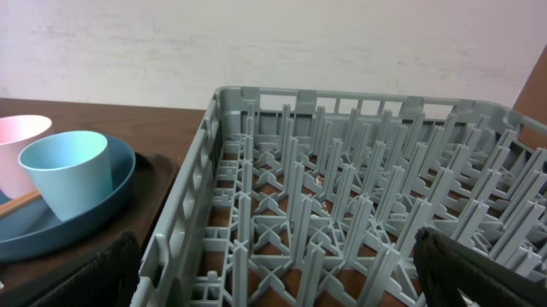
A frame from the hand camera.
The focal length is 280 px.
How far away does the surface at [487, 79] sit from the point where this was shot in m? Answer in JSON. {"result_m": 0.570}
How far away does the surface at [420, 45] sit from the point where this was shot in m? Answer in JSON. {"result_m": 0.539}
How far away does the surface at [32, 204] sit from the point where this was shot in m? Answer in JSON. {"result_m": 0.325}
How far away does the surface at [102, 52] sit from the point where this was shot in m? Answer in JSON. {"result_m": 0.551}
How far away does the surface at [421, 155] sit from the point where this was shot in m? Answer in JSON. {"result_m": 0.288}
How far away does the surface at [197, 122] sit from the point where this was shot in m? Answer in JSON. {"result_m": 0.561}
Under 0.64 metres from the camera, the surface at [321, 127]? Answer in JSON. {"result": true}
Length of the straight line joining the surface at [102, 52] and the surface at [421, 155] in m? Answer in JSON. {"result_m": 0.596}
